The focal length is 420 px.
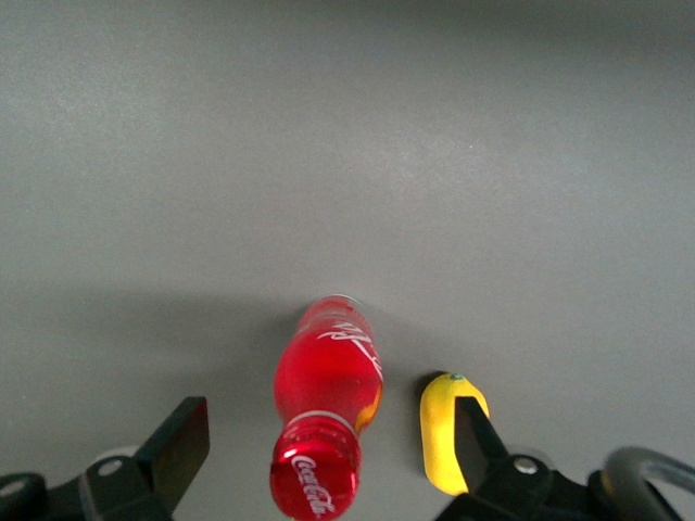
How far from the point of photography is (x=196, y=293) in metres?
0.30

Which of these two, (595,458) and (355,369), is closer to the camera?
(355,369)

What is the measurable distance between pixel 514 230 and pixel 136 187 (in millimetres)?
269

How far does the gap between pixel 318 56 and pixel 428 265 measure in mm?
164

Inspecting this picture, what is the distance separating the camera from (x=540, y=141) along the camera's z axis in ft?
0.97

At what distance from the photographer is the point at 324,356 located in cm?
17.2

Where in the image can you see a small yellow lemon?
[447,430]

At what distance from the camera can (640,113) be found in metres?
0.29

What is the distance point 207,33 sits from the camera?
284 mm

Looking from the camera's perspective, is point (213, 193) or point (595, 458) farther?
point (595, 458)

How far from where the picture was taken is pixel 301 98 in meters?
0.29

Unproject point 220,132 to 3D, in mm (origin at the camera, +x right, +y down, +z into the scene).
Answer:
(-91, -89, 289)

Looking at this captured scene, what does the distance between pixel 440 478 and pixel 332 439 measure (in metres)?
0.18

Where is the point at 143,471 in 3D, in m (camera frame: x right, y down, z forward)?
(-0.052, 0.052, 0.103)

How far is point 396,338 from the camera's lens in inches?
11.96

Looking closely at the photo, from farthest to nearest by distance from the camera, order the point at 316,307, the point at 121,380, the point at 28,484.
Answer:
the point at 121,380
the point at 316,307
the point at 28,484

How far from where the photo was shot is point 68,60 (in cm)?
28.3

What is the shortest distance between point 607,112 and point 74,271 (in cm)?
39.5
